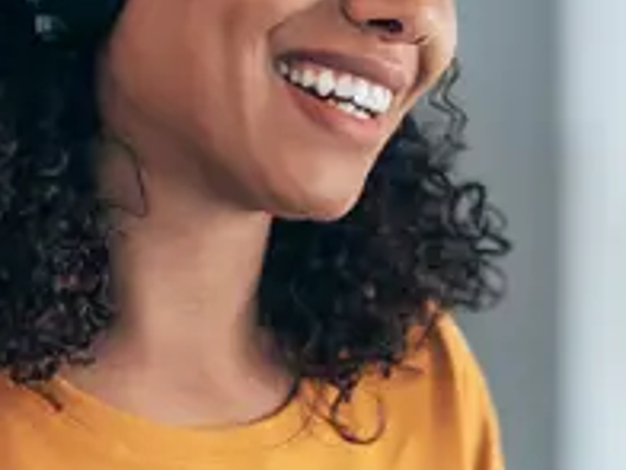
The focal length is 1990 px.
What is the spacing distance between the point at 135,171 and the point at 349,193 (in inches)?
4.9

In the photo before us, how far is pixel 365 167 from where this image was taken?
89 cm

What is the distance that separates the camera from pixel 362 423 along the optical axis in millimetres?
1016

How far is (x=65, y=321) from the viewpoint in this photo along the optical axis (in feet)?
3.02

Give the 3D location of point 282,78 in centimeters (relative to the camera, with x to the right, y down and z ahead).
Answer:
(-1, -7, 87)

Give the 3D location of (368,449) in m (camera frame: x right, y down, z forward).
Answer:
(0.03, 0.11, 1.00)

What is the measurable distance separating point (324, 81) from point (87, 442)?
0.20 meters

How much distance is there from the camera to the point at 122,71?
918 mm

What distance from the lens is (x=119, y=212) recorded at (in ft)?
3.16

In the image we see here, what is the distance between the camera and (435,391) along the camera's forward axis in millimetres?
1064

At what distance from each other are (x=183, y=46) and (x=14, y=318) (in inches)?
5.8

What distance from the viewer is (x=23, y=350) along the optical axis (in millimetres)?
907

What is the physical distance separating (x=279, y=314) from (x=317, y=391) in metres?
0.05

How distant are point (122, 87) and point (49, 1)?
52mm

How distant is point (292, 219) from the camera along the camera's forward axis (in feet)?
3.18

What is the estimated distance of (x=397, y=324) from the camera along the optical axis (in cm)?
104

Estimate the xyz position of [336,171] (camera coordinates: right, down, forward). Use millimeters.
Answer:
(10, -28, 870)

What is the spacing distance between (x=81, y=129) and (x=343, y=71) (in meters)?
0.16
